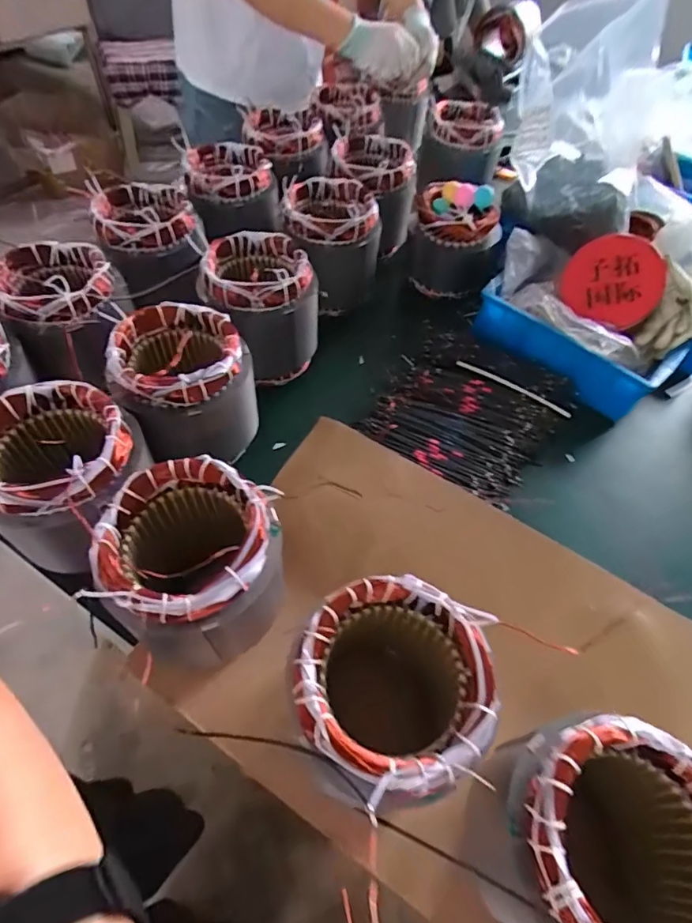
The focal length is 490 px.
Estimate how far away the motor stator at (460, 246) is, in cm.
84.7
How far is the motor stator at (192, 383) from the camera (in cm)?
59.2
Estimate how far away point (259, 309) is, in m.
0.616
